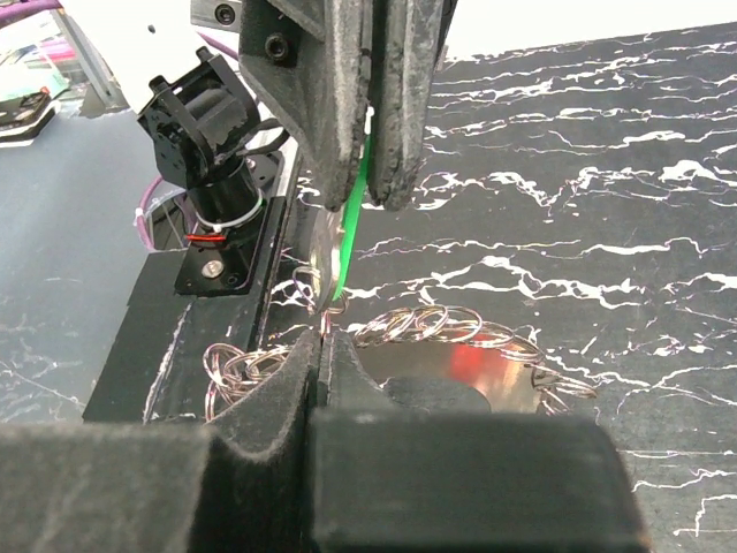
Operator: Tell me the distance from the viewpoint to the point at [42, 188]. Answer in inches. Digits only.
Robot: 23.1
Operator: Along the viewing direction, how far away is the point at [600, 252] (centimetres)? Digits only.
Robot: 39.5
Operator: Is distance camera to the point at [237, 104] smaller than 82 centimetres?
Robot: yes
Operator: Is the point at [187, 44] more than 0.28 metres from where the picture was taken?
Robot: yes
